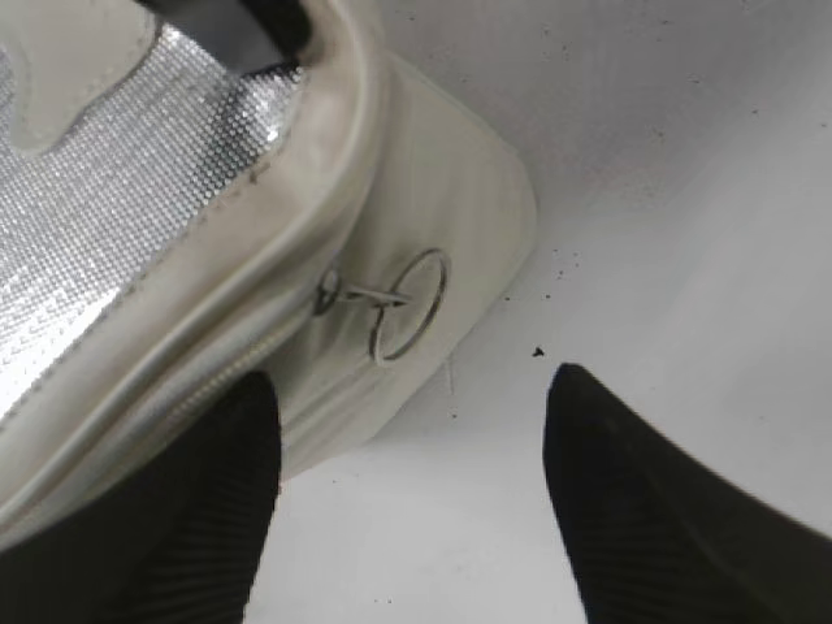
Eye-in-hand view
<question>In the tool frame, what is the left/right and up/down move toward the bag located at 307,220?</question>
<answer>Left by 0.018 meters; up by 0.038 meters.</answer>
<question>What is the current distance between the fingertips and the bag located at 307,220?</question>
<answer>Around 0.043 meters.</answer>
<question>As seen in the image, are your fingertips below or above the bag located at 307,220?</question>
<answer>Below.</answer>
